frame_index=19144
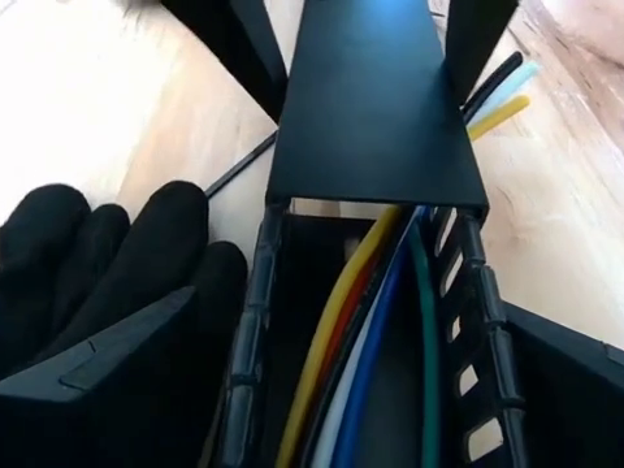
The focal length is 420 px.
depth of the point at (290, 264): 0.139 meters
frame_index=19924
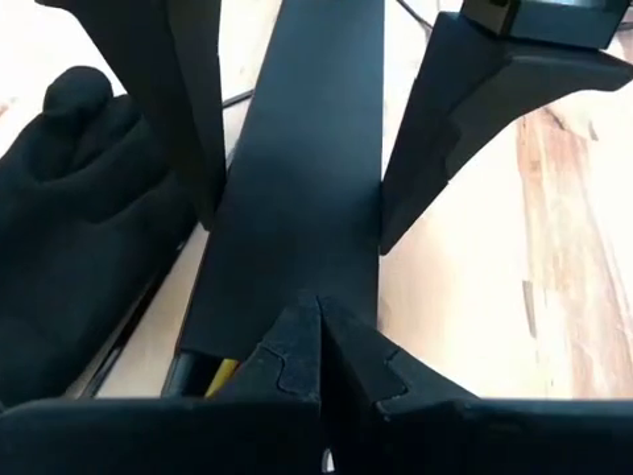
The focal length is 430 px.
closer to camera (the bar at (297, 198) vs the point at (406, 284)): the bar at (297, 198)
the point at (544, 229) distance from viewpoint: 0.225 meters
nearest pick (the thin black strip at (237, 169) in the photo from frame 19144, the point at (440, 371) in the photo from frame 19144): the point at (440, 371) in the photo from frame 19144
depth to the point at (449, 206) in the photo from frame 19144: 0.093 meters
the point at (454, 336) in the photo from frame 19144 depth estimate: 0.105 meters
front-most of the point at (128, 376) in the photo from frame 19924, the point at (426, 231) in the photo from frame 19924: the point at (128, 376) in the photo from frame 19924
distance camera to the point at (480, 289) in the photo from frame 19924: 0.193 meters
